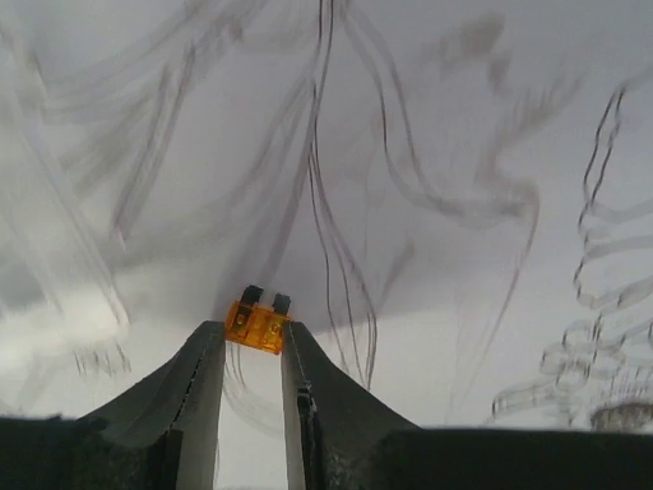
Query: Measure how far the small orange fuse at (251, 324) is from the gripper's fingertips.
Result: 6 mm
